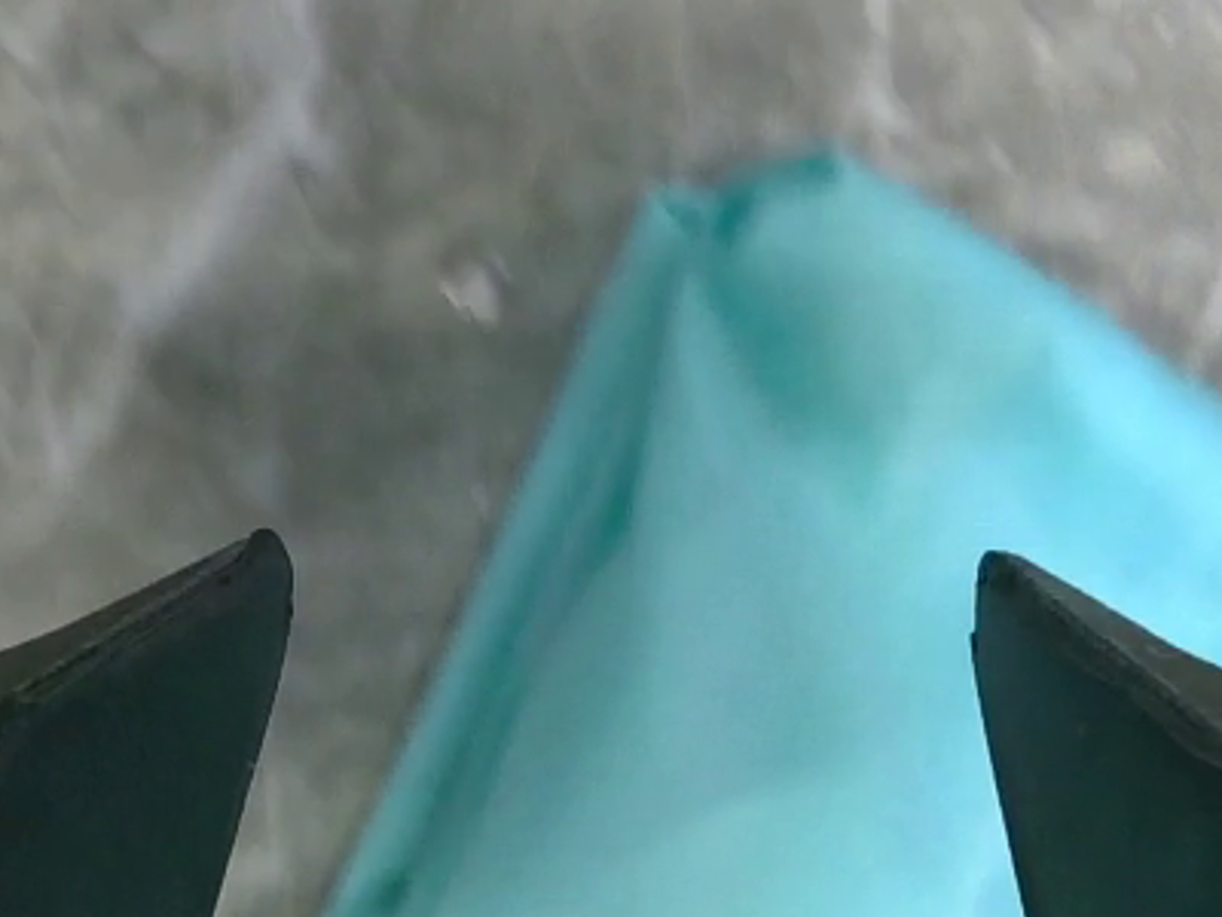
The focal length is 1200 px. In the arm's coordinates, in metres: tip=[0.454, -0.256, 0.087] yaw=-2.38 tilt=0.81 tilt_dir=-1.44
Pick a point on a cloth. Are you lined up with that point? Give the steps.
Cloth: at (682, 869)
Where the gripper would land if it went straight down: (429, 446)
Offset right in the picture ≈ 0.034 m
Offset up in the picture ≈ -0.078 m
Picture right, in the arm's axes = (cos(yaw), sin(yaw)) = (cos(-2.38), sin(-2.38)) = (-0.724, -0.690)
Picture up, in the arm's axes = (-sin(yaw), cos(yaw)) = (0.690, -0.724)
Move = offset right · picture right + offset up · picture up = 0.034 · (-0.724, -0.690) + (-0.078) · (0.690, -0.724) = (-0.078, 0.033) m
Target = tip + move = (0.454, -0.256) + (-0.078, 0.033) = (0.376, -0.223) m
Length of the move = √((-0.078)² + 0.033²) = 0.085 m
Lined up (within 0.02 m)? 0.085 ≥ 0.02, so no
